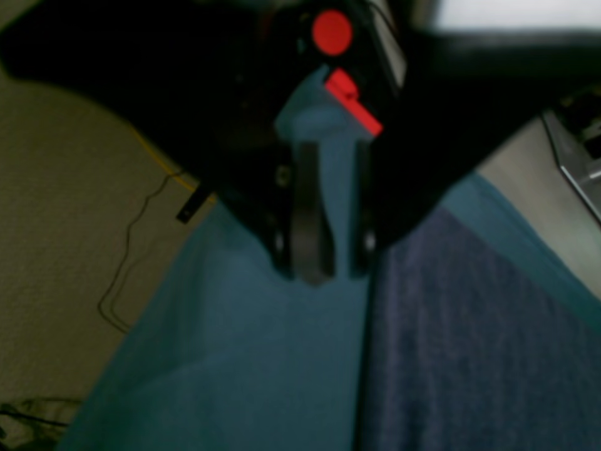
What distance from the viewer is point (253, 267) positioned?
0.13 metres

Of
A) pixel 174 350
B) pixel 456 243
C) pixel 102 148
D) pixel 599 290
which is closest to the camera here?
pixel 174 350

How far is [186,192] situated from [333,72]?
822 millimetres

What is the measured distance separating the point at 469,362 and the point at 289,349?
0.12m

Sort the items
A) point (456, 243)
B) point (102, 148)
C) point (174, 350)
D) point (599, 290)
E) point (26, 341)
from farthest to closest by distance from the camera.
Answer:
1. point (102, 148)
2. point (26, 341)
3. point (599, 290)
4. point (456, 243)
5. point (174, 350)

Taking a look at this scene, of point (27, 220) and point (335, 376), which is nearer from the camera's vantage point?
point (335, 376)

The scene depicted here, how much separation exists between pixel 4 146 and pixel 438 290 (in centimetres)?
92.2

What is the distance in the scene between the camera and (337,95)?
0.684 ft

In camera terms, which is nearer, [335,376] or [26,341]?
[335,376]

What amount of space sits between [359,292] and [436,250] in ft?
0.30

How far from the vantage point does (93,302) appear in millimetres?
729

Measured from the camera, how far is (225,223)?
0.14 m

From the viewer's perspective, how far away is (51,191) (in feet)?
2.53

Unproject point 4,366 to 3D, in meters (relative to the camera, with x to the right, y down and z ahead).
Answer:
(-0.505, 0.242, 0.614)

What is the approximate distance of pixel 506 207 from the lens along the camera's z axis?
0.32m

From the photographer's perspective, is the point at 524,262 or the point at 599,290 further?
the point at 599,290

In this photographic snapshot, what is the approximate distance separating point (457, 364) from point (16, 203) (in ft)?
2.83

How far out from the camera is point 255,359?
11.4 centimetres

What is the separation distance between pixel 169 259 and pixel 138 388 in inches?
31.39

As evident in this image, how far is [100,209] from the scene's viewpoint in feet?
2.66

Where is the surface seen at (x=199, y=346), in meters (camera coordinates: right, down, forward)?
(-0.032, 0.038, 0.108)

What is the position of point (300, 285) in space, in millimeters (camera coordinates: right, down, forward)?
(-1, 27, 138)

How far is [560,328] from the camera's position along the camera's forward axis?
11.08 inches
